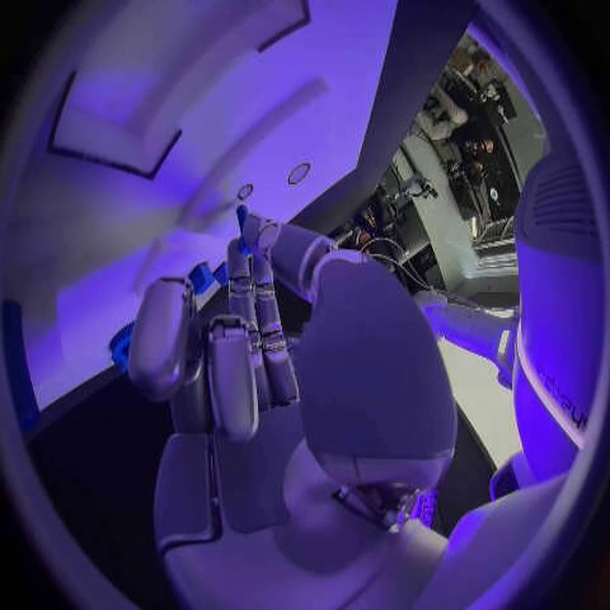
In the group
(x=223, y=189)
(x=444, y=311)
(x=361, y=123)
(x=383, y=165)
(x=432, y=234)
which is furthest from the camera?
(x=432, y=234)

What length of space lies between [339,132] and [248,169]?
88 mm

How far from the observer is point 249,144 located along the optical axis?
0.250ft

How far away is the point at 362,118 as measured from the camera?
116 millimetres

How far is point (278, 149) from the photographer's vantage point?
9.4cm

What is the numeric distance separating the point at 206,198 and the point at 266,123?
0.169ft

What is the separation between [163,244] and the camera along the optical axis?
92 millimetres

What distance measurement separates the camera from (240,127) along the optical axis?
64mm

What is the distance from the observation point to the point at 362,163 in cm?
21.6

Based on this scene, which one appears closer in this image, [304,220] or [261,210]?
[261,210]

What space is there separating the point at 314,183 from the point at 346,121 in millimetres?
76

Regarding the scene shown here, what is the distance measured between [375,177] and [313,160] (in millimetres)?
279

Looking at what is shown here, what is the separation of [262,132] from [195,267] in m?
0.118

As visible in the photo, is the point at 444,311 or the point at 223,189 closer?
the point at 223,189

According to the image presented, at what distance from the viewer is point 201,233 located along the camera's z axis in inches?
4.56

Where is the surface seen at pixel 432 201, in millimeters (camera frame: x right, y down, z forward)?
(2221, -1383, 2208)

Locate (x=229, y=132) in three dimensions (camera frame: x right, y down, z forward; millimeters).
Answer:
(-35, -65, 62)

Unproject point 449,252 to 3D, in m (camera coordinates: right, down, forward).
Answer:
(2.640, -0.731, 2.344)

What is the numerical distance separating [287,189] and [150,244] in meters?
0.123

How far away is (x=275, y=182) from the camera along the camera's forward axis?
0.411ft

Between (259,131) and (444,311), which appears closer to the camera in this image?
(259,131)

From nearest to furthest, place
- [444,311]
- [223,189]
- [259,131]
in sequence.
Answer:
1. [259,131]
2. [223,189]
3. [444,311]

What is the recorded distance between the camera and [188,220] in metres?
0.095
